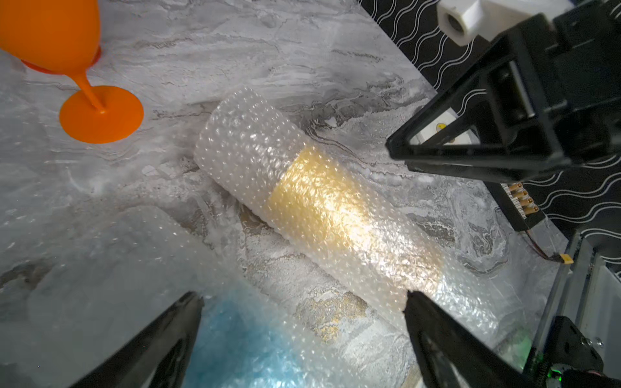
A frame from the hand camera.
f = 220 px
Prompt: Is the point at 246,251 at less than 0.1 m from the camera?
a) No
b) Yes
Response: a) No

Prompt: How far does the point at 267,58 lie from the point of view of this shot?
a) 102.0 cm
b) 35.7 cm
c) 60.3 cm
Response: b) 35.7 cm

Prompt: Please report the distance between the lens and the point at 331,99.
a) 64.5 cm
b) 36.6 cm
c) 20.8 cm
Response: b) 36.6 cm

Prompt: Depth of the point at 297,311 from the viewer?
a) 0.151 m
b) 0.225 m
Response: b) 0.225 m

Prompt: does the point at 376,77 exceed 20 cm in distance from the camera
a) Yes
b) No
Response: a) Yes

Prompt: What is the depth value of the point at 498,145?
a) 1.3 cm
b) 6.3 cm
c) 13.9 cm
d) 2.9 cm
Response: c) 13.9 cm

